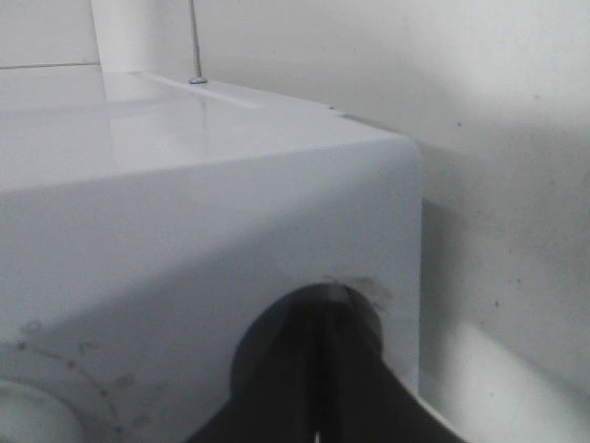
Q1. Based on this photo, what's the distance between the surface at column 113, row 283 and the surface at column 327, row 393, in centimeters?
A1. I'd say 4.1 centimeters.

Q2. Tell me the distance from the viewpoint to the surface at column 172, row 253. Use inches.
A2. 3.7 inches, roughly.

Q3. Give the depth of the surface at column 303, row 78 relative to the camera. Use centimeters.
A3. It's about 19.4 centimeters away.

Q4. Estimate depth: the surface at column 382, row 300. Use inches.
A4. Roughly 4.5 inches from the viewpoint.

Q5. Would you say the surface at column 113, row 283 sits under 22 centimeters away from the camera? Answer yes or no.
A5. Yes

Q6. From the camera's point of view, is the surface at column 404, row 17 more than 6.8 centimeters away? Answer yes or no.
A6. Yes

